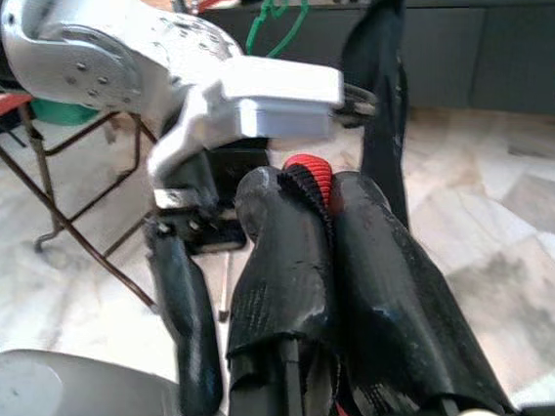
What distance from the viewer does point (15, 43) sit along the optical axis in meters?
0.212

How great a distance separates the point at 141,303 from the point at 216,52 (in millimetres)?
1138

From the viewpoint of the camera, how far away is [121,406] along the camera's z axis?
0.309 metres

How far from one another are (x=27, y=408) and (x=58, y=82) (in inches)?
8.41

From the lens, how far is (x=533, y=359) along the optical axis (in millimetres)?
882

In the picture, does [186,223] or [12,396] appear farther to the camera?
[12,396]

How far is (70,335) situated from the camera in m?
1.178

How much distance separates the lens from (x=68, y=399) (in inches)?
11.17

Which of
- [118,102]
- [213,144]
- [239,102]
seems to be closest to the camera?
[239,102]

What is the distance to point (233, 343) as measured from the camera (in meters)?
0.074

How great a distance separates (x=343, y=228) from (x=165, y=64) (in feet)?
0.575

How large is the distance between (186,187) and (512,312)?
1.028 metres

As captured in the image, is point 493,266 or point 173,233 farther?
point 493,266

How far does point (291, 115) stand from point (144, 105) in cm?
12.9

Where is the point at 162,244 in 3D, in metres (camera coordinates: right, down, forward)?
(-0.051, 0.016, 0.177)

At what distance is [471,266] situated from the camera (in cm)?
108.1

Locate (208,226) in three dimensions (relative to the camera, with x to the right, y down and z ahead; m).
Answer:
(-0.032, 0.008, 0.185)

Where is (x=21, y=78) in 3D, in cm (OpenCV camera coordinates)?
(-14.5, -7.4, 22.7)

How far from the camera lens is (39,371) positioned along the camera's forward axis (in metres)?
0.283

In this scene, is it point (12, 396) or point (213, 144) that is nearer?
point (213, 144)

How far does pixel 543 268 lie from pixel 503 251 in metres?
0.102

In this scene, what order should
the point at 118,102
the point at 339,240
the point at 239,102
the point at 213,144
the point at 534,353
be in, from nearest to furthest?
the point at 339,240, the point at 239,102, the point at 213,144, the point at 118,102, the point at 534,353

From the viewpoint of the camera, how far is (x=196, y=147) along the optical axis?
177 millimetres
